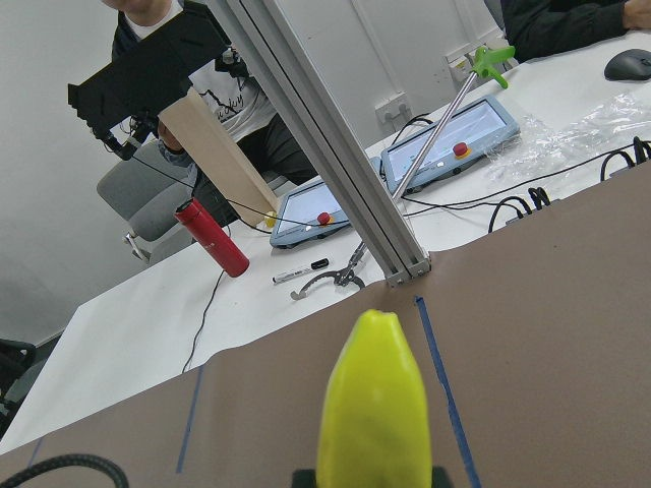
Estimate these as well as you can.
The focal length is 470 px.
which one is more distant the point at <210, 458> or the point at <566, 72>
point at <566, 72>

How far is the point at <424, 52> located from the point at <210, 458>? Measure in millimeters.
2218

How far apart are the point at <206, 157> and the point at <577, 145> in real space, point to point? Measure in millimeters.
862

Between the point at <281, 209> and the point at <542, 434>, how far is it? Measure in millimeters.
923

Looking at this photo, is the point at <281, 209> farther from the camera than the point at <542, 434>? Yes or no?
Yes

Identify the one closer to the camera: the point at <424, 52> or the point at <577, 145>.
point at <577, 145>

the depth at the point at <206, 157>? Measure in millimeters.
1238

